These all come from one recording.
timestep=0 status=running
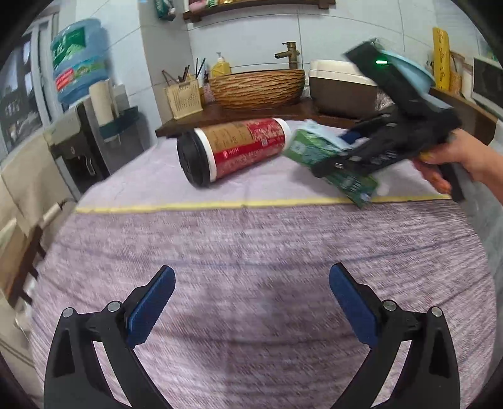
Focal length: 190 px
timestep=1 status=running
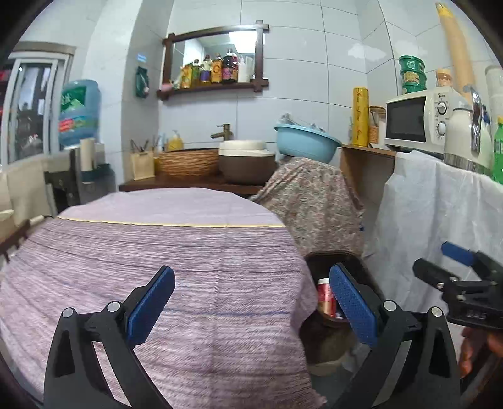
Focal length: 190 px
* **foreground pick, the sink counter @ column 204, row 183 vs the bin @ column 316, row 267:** The bin
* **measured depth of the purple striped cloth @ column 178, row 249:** 33.9 cm
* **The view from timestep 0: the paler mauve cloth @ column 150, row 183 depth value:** 31.1 cm
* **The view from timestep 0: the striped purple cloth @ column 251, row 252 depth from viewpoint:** 19.5 cm
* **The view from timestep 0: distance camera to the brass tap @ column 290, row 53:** 65.0 cm
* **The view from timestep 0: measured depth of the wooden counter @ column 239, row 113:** 60.6 cm
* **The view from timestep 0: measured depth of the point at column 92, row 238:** 22.6 cm
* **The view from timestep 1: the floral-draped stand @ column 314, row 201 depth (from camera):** 78.8 cm
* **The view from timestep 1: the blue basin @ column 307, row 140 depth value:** 78.3 cm
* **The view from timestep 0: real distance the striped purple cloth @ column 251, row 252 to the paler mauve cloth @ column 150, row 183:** 23.4 cm
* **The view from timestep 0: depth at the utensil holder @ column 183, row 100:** 68.5 cm
